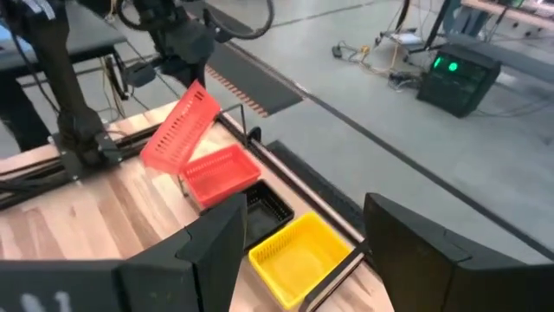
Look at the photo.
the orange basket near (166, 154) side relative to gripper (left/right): left
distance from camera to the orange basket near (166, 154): 44.1 centimeters
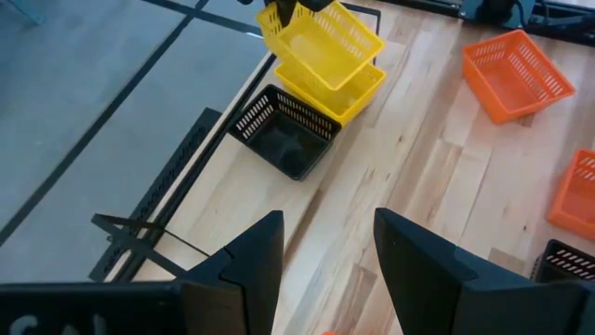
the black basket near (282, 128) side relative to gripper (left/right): left
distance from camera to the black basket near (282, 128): 54.7 centimeters
